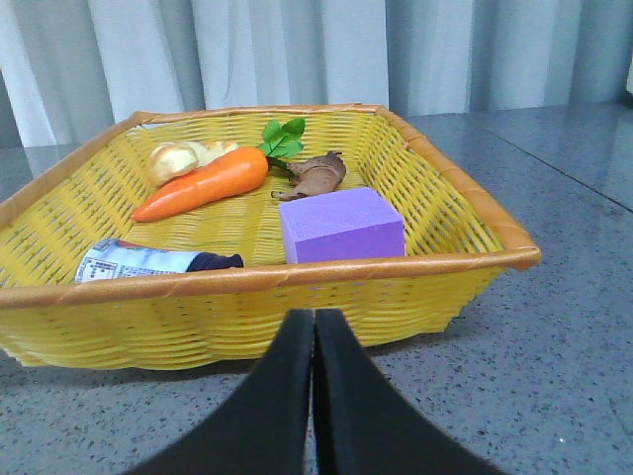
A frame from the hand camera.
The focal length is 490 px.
Give the pixel coordinates of a tube.
Answer:
(x=149, y=261)
Is the purple block nearer to the camera than the spot at (x=102, y=31), or the other way round?
Answer:
The purple block.
closer one? the spot at (x=557, y=289) / the spot at (x=112, y=99)
Answer:
The spot at (x=557, y=289).
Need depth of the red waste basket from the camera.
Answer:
The camera can't see the red waste basket from here.
i need the depth for the yellow basket located at (x=248, y=298)
Answer:
21.9 centimetres.
Now find how far the spot at (x=361, y=270) is from the spot at (x=192, y=443).
Answer:
15.5 centimetres.
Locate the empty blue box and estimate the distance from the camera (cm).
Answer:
I don't see any empty blue box in this image.
